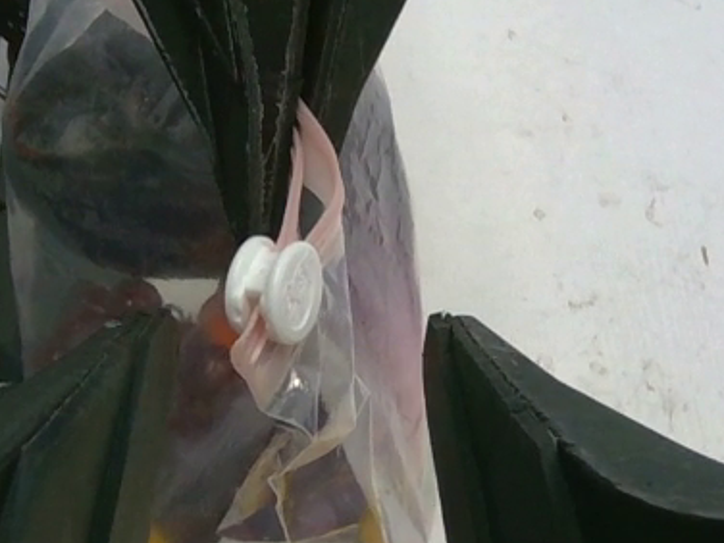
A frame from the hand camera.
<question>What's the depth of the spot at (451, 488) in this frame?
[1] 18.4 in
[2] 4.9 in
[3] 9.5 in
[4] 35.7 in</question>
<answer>2</answer>
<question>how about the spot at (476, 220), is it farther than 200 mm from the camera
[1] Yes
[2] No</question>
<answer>1</answer>
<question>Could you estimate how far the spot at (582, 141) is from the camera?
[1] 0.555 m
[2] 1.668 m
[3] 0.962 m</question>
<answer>1</answer>
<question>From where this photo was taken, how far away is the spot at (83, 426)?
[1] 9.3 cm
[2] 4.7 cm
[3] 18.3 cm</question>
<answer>1</answer>
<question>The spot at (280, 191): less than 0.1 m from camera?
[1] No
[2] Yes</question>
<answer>1</answer>
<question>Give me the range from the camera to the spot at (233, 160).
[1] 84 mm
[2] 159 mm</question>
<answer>2</answer>
